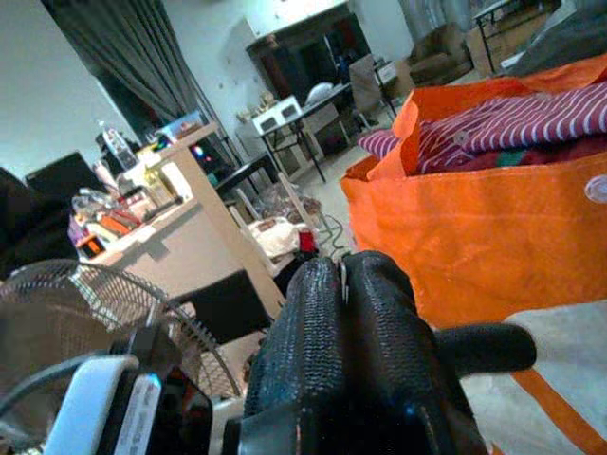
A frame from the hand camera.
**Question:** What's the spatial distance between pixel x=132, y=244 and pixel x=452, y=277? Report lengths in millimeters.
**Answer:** 1458 millimetres

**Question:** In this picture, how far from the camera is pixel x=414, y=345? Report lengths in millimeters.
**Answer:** 62 millimetres

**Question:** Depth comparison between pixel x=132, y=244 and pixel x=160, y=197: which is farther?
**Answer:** pixel x=160, y=197

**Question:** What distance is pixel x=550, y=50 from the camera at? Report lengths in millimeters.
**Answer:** 353 millimetres

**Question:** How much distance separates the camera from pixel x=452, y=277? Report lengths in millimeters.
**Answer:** 227 millimetres

